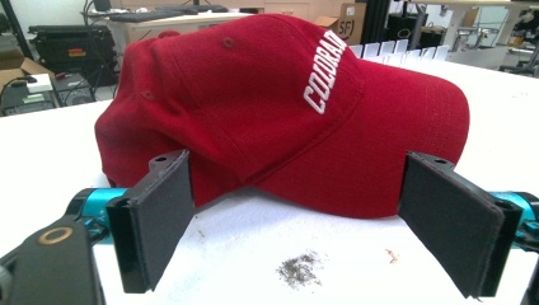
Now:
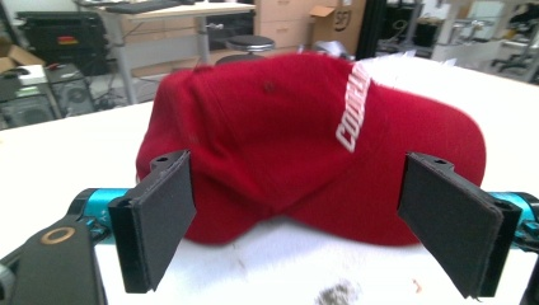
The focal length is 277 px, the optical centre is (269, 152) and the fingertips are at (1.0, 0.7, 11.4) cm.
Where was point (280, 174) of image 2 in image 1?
[243, 137]
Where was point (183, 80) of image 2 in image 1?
[144, 42]
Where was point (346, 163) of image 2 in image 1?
[315, 127]
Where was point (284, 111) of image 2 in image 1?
[244, 67]
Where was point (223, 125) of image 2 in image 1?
[179, 81]
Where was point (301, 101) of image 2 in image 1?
[264, 58]
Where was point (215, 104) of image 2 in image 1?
[171, 60]
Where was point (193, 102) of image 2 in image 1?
[151, 60]
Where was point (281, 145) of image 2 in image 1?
[243, 105]
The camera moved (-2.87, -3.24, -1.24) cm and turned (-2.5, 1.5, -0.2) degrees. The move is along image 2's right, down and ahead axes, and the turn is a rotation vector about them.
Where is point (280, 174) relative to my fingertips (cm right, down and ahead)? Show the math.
Match in image 1: (243, 137)
Lens distortion: small
Corrected for the turn = (243, 137) rotated by (2.5, -1.5, 0.2) degrees = (236, 125)
Parallax in y = 125 - 174 = -49 px
Pixels from centre = 125 - 152 = -27 px
Depth = (focal length · move down - pixels from centre · move ahead) / parallax = (277 · (-3.24) - (-27) · (-1.24)) / (-49) = (-897.48 - 33.48) / (-49) = -930.96 / (-49) = 19.0 cm
Right of the camera = (x - centre x) · depth / focal length = (280 - 269) · 19.0 / 277 = 0.8 cm
Down from the camera = (y - centre y) · depth / focal length = (174 - 152) · 19.0 / 277 = 1.5 cm
From the fingertips = (right, down, depth) - fingertips = (0.8, 1.5, 19.0) - (1.0, 0.7, 11.4) = (-0.2, 0.8, 7.6) cm
Between the fingers? no
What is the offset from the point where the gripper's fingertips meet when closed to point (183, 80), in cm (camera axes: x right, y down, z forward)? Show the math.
Match in image 1: (144, 42)
Lens distortion: small
Corrected for the turn = (144, 42) rotated by (2.5, -1.5, 0.2) degrees = (133, 26)
Parallax in y = 26 - 80 = -54 px
Pixels from centre = 26 - 152 = -126 px
Depth = (focal length · move down - pixels from centre · move ahead) / parallax = (277 · (-3.24) - (-126) · (-1.24)) / (-54) = (-897.48 - 156.24) / (-54) = -1053.72 / (-54) = 19.5 cm
Right of the camera = (x - centre x) · depth / focal length = (183 - 269) · 19.5 / 277 = -6.1 cm
Down from the camera = (y - centre y) · depth / focal length = (80 - 152) · 19.5 / 277 = -5.1 cm
From the fingertips = (right, down, depth) - fingertips = (-6.1, -5.1, 19.5) - (1.0, 0.7, 11.4) = (-7.1, -5.8, 8.1) cm
Between the fingers? no
